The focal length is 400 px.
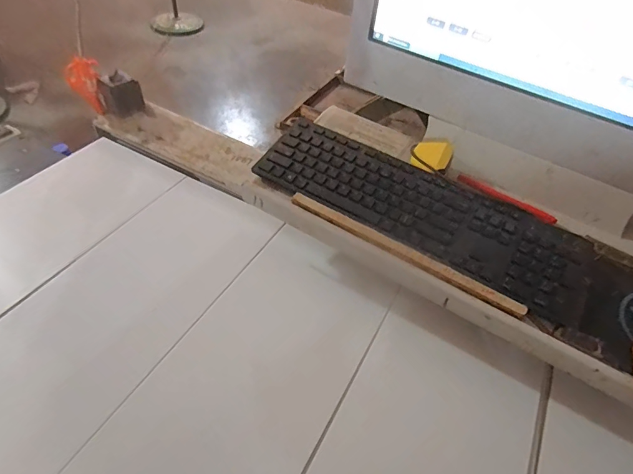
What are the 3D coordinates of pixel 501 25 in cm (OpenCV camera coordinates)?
(22.3, -25.5, 49.0)

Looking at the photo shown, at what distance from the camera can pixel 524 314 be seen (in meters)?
0.453

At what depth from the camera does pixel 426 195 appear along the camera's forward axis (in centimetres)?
53.6

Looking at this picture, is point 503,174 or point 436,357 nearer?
point 436,357

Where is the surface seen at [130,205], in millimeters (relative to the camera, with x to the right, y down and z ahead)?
(-298, -50, 650)

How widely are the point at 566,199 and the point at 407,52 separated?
11.76 inches

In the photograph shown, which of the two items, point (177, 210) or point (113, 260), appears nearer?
point (113, 260)

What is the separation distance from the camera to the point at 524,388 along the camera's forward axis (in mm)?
482

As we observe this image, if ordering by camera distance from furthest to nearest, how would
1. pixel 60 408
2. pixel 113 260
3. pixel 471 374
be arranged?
pixel 113 260 > pixel 471 374 > pixel 60 408

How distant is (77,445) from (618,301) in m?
0.615

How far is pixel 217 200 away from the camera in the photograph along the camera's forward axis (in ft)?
2.160

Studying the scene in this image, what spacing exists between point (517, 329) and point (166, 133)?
670 millimetres

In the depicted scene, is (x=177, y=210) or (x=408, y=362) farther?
(x=177, y=210)

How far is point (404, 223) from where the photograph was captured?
515 millimetres

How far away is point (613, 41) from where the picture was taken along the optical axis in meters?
0.438

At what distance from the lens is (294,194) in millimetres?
551

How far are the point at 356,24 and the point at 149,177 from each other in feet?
1.341

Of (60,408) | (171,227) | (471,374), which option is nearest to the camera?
(60,408)

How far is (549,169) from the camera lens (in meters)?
0.542

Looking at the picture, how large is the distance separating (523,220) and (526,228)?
13mm

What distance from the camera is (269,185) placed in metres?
0.568

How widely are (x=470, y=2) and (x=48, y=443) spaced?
67.6cm

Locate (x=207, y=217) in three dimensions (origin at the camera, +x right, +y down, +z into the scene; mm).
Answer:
(-172, -31, 636)
